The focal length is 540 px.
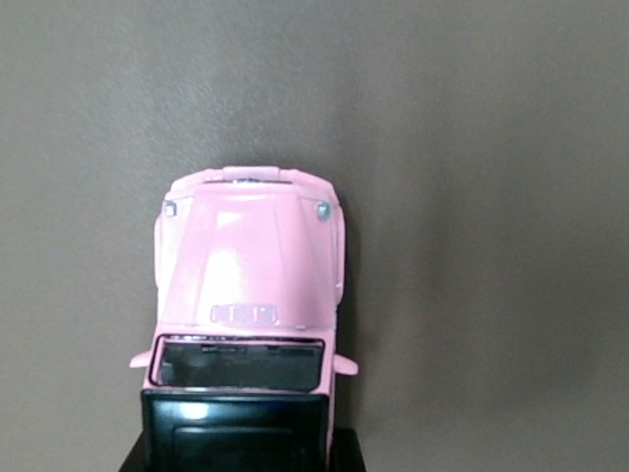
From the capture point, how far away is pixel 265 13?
16.2 centimetres

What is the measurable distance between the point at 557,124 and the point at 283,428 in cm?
11.8

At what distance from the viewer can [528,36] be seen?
161 mm

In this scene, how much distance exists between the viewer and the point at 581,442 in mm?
172

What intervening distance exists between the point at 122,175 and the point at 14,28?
0.187 feet

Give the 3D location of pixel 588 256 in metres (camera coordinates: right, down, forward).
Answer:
(0.082, 0.006, 0.167)

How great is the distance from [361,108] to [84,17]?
0.296 feet

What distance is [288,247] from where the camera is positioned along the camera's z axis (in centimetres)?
12.9

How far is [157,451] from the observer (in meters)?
0.117

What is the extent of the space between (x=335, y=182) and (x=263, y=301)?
0.054m

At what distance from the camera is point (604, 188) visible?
165 millimetres

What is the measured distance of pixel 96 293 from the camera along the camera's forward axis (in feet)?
0.562

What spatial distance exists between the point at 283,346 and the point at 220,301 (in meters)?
0.018

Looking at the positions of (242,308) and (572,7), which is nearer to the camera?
(242,308)

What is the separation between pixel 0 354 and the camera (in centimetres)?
17.4

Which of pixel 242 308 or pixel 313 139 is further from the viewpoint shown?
pixel 313 139

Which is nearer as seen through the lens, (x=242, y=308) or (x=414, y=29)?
(x=242, y=308)

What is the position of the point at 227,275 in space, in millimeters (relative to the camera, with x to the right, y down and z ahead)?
(-21, 9, 127)

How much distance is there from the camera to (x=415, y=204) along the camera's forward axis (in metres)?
0.166

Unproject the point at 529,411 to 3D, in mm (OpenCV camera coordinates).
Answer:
(67, 55, 171)

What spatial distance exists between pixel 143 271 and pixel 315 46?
8.8 centimetres
